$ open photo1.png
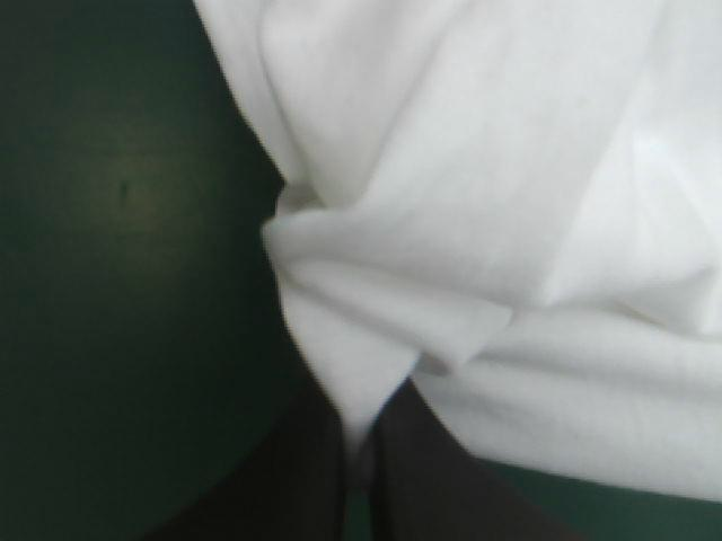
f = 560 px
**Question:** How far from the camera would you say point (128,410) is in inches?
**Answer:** Estimated at 5.9 in.

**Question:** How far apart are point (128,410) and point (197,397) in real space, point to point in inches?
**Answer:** My estimate is 0.8 in.

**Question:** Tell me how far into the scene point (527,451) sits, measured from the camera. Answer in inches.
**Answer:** 5.3 in.

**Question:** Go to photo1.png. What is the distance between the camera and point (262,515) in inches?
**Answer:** 2.5 in, roughly.

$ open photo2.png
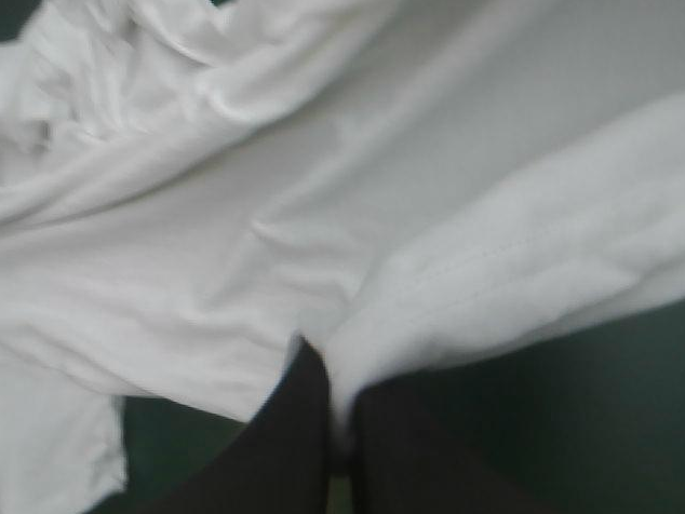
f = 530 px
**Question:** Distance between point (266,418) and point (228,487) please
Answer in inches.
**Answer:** 0.7 in or so.

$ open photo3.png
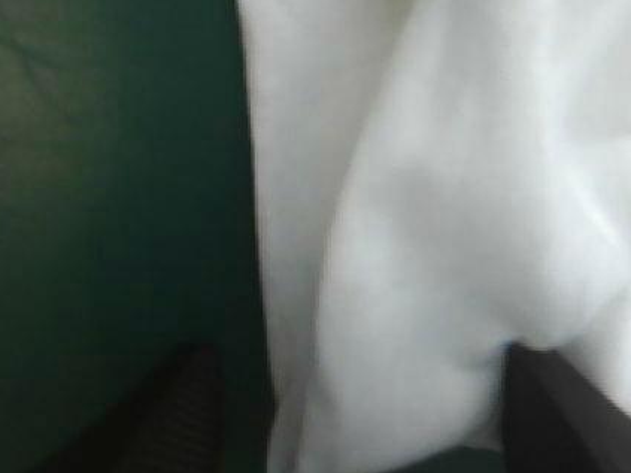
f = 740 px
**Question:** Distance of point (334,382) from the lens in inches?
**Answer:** Roughly 4.3 in.

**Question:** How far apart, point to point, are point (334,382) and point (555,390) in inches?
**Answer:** It's about 1.2 in.

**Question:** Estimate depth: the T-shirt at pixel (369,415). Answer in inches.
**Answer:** That's 4.5 in.

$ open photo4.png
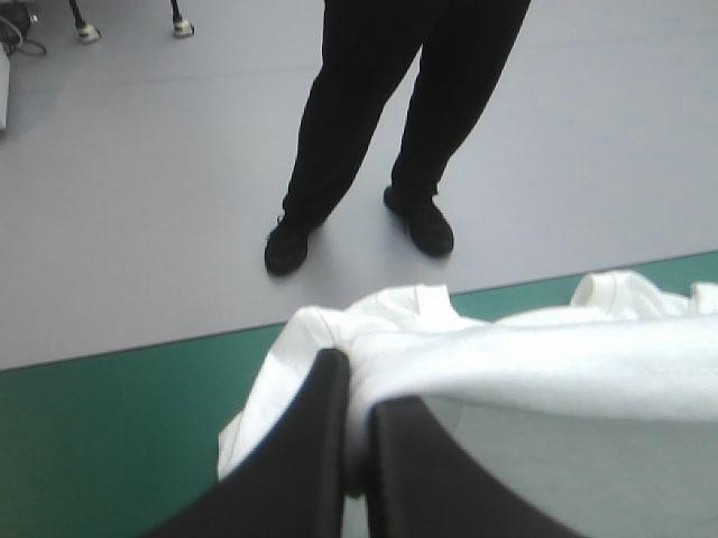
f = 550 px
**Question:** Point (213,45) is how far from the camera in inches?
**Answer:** 87.8 in or so.

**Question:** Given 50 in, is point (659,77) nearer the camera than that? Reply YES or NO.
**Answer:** NO

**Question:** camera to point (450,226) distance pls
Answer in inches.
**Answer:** I'd estimate 57.9 in.

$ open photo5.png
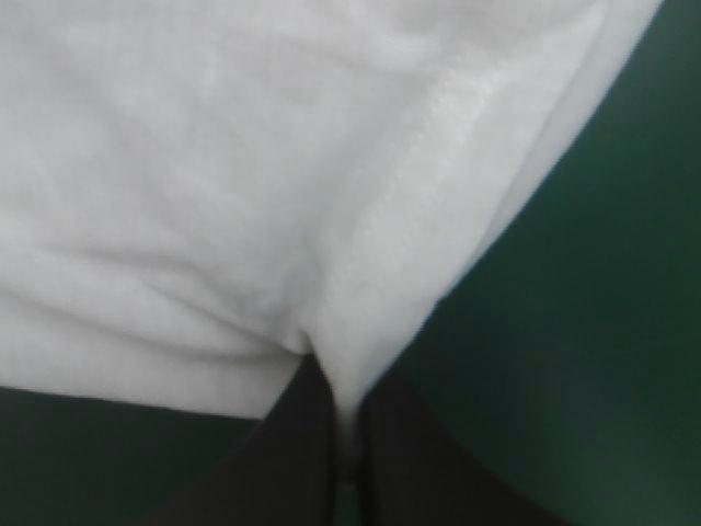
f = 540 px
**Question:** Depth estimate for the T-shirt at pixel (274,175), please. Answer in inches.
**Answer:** I'd estimate 3.9 in.

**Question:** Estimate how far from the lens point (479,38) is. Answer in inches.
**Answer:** Looks like 3.4 in.

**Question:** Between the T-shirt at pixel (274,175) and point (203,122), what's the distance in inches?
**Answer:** Around 0.6 in, point to point.

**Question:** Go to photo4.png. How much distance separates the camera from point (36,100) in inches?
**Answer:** I'd say 76.5 in.

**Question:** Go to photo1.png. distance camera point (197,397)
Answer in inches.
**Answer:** I'd say 5.8 in.

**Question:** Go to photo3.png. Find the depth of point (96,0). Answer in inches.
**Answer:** Depth: 3.9 in.

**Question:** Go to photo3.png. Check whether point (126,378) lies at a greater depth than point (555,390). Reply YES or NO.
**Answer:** YES

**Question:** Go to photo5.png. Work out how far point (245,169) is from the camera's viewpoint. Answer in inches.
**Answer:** Depth: 3.9 in.

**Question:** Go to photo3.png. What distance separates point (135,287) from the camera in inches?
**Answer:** Point (135,287) sits about 4.5 in away.

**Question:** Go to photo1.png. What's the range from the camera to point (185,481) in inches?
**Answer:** Close to 6.1 in.

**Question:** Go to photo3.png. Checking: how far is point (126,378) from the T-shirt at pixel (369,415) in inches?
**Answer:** They're about 1.5 in apart.

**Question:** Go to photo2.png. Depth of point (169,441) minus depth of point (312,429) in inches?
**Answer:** by 9.1 in

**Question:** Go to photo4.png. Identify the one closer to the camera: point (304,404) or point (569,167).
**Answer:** Point (304,404) is in front.

